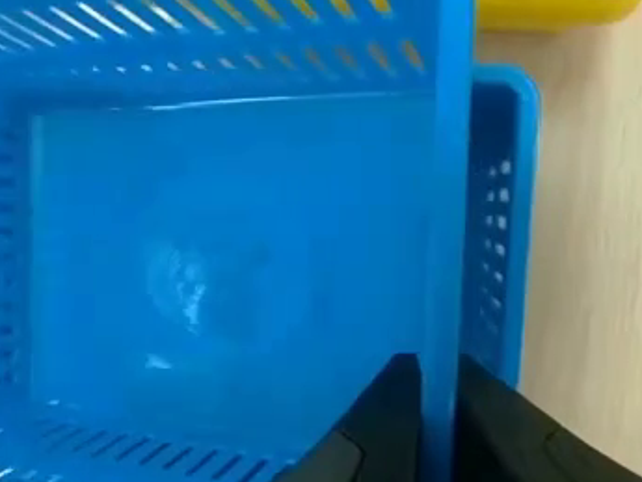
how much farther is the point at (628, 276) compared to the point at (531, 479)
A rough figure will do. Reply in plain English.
Something like 13cm.
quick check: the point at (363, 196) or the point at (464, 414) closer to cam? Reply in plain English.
The point at (464, 414), by the look of it.
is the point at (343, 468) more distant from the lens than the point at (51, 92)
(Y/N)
N
